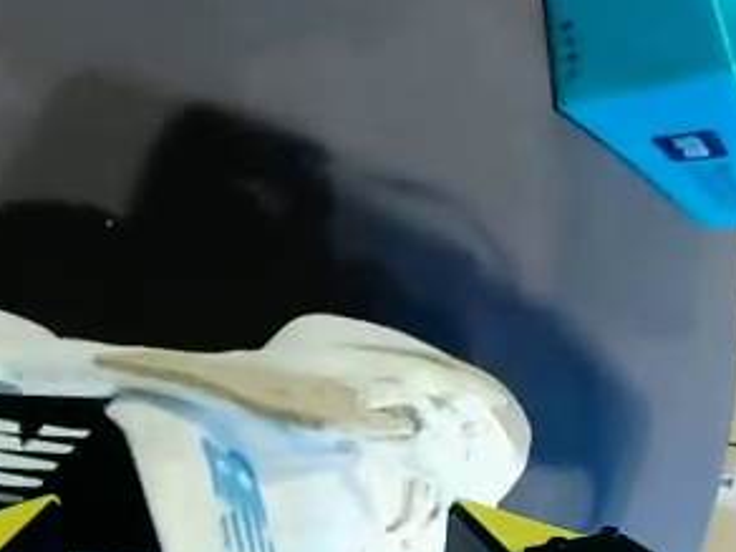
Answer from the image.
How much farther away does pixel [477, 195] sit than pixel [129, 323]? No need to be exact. approximately 114 mm
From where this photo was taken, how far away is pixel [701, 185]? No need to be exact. approximately 431 mm
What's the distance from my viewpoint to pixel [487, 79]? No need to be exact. approximately 308 mm
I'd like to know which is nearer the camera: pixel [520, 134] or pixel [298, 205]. pixel [298, 205]
